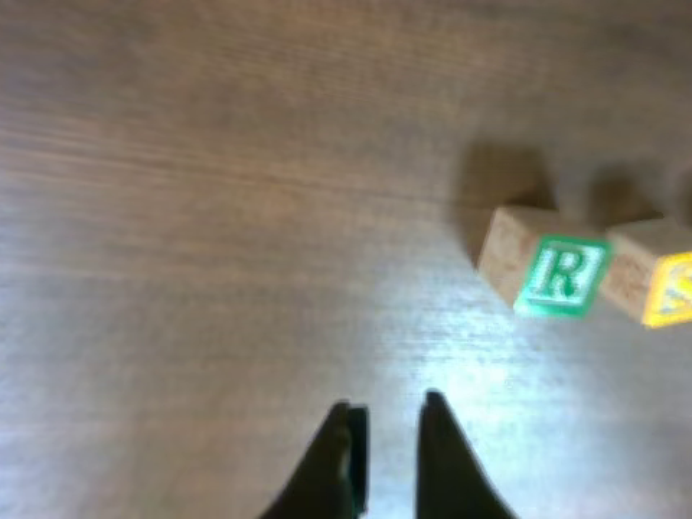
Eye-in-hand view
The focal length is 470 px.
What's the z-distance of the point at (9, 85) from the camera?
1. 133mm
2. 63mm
1
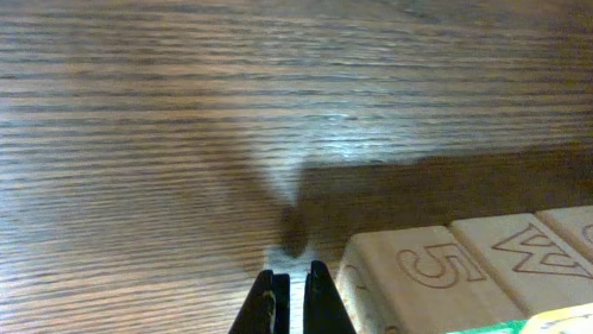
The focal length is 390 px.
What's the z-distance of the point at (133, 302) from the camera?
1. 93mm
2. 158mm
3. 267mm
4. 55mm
1
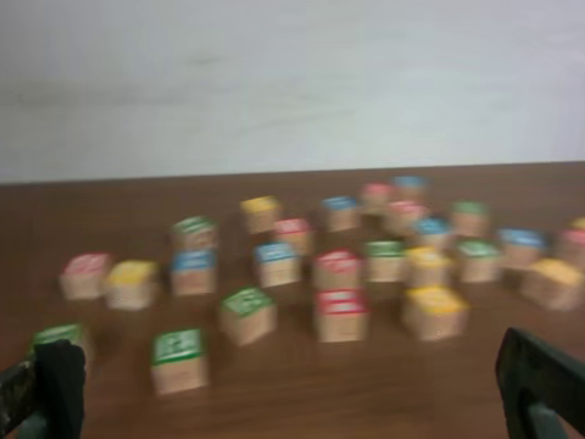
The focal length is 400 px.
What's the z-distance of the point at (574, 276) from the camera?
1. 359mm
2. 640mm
1
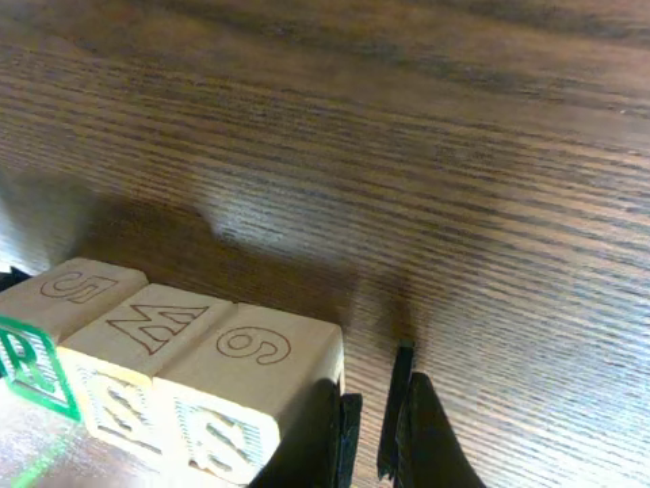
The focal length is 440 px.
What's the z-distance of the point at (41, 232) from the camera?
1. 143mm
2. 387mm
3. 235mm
1
